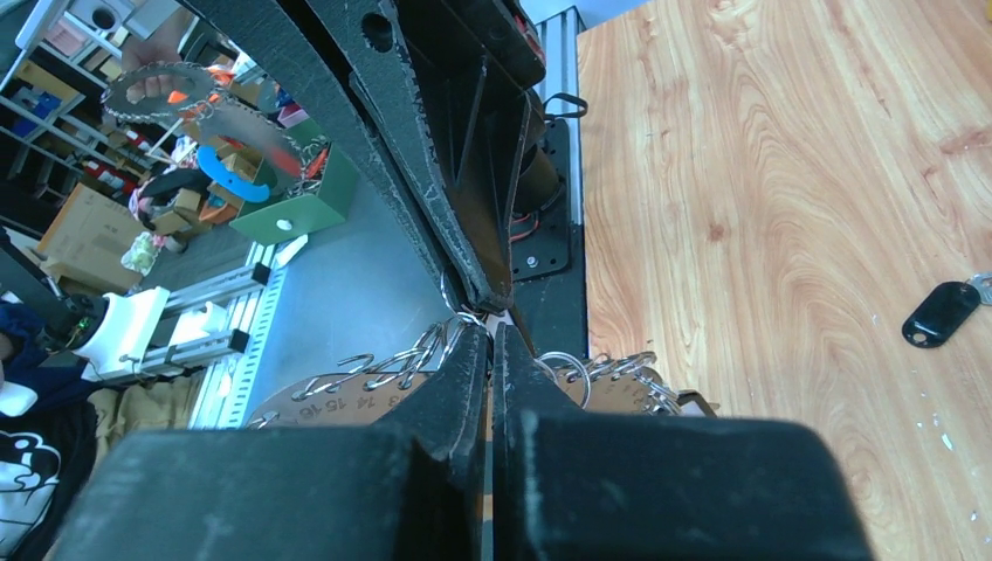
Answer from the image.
<question>the depth at the glossy black oblong tag? Answer in a sentence.</question>
<answer>The depth at the glossy black oblong tag is 30.3 centimetres.</answer>
<question>How long do you think the glossy black oblong tag is? Answer in a sentence.</question>
<answer>End to end, the glossy black oblong tag spans about 4.8 centimetres.</answer>
